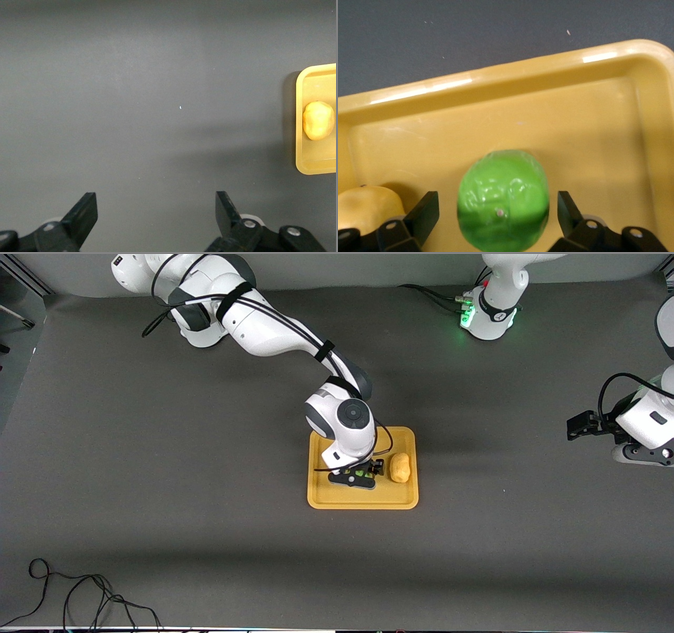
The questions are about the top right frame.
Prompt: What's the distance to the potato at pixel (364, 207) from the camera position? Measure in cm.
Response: 16.6cm.

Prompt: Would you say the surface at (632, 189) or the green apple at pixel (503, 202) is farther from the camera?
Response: The surface at (632, 189).

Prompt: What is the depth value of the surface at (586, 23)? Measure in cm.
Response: 18.7cm.

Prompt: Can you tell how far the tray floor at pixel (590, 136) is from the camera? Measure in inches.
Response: 7.5in.

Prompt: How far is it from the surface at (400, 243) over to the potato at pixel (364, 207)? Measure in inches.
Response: 4.3in.

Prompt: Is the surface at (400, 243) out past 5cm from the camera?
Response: Yes.

